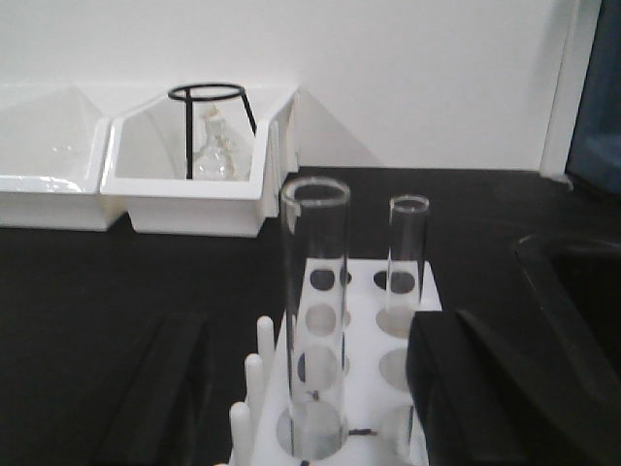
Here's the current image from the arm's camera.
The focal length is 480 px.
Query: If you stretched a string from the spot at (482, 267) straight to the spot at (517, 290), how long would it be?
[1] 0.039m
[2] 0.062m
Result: [1] 0.039m
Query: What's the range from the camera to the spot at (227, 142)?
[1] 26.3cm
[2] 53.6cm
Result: [2] 53.6cm
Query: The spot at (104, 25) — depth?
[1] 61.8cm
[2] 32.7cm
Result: [1] 61.8cm
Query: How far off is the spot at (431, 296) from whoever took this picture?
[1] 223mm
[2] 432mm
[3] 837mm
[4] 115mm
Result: [1] 223mm
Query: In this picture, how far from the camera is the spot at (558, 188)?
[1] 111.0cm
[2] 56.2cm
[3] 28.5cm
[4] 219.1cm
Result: [2] 56.2cm
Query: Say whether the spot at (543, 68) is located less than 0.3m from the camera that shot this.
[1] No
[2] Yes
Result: [1] No
